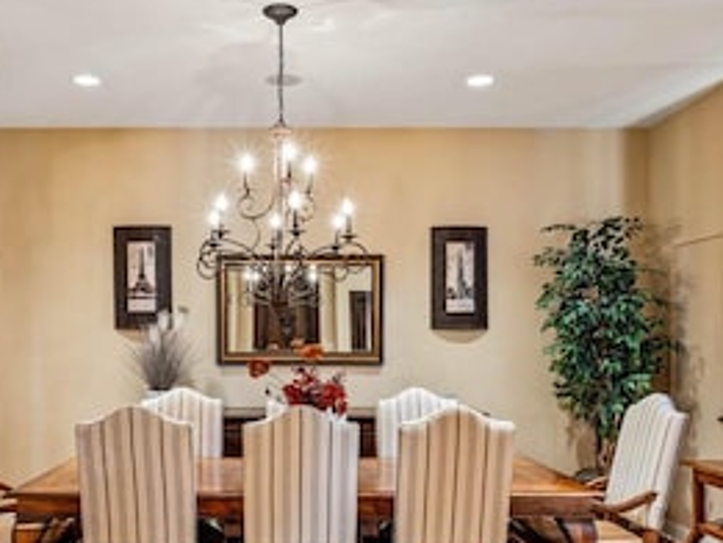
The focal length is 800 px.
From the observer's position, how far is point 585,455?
19.0 feet

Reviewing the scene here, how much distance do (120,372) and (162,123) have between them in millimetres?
1751

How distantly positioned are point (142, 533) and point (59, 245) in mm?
3202

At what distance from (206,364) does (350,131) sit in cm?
193

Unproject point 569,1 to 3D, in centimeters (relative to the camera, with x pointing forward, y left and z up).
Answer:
(371, -88, 115)

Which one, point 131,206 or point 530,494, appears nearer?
point 530,494

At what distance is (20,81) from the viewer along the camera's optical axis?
15.0 ft

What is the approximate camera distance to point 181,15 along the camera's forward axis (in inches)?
146

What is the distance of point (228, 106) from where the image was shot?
203 inches

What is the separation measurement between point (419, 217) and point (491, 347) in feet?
3.47

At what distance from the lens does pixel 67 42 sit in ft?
13.0

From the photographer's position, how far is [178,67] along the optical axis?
173 inches

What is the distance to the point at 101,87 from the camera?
4.69 metres

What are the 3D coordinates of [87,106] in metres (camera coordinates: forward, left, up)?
(5.09, 1.76, 1.04)

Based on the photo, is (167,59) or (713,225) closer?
(167,59)

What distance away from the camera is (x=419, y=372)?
18.7 feet

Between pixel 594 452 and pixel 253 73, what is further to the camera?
pixel 594 452

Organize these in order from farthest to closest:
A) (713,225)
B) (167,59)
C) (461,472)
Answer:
1. (713,225)
2. (167,59)
3. (461,472)

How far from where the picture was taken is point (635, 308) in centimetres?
529

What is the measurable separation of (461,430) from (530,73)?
2.48 metres

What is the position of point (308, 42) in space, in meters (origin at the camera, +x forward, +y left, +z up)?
(4.09, 0.28, 1.11)

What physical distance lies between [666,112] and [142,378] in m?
3.93

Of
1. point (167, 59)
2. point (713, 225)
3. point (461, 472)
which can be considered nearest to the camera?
point (461, 472)
